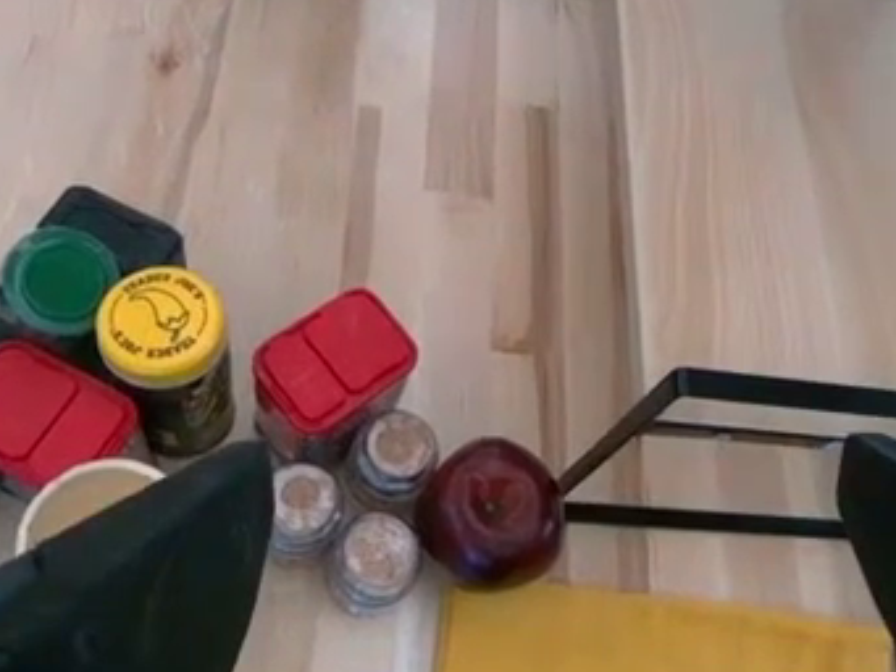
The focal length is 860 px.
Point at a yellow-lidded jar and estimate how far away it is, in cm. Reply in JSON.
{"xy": [161, 326], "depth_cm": 33.4}
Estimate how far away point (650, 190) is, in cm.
36.8
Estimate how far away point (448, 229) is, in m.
0.508
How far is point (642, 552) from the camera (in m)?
0.451
